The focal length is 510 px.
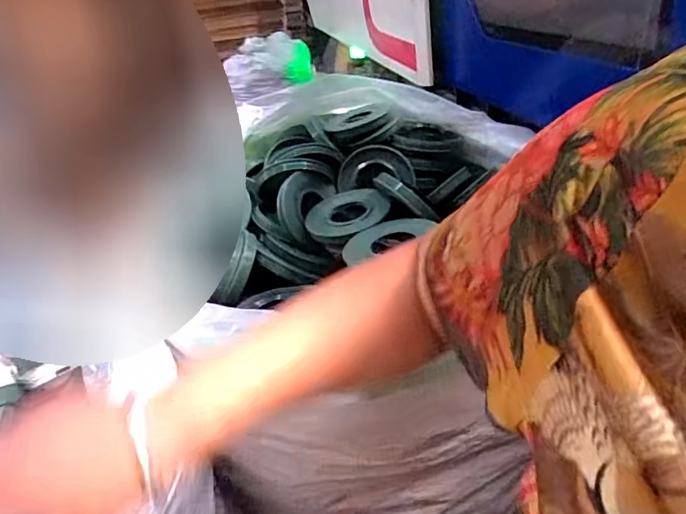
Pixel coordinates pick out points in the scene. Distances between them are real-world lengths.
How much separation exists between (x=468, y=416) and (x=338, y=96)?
0.684 metres

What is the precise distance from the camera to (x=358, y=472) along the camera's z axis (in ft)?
1.948

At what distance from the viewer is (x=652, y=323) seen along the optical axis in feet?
0.517

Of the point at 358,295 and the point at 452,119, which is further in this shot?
the point at 452,119

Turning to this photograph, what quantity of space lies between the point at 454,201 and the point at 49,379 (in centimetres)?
60.2

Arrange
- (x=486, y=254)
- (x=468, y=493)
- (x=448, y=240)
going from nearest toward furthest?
(x=486, y=254) < (x=448, y=240) < (x=468, y=493)

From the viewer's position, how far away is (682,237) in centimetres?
14.5

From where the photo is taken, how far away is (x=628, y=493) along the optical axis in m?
0.159

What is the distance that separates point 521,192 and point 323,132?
0.727 metres

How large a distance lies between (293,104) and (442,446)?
69.0 centimetres

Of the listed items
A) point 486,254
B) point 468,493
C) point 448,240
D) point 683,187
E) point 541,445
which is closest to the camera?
point 683,187

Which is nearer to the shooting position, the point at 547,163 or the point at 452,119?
the point at 547,163

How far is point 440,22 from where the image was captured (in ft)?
3.746

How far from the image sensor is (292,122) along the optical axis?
0.992m

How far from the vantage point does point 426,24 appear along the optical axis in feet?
3.652

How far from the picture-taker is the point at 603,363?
157mm

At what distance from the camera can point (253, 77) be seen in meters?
2.360

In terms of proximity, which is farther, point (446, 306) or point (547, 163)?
point (446, 306)

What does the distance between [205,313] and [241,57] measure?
203.3 centimetres

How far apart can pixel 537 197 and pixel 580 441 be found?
90 mm

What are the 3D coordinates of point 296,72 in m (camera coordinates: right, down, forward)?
(-0.235, -0.939, 2.495)

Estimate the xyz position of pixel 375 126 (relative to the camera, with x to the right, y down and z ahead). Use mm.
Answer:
(59, -237, 899)

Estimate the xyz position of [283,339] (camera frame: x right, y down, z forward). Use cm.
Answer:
(-3.9, 5.3, 33.8)
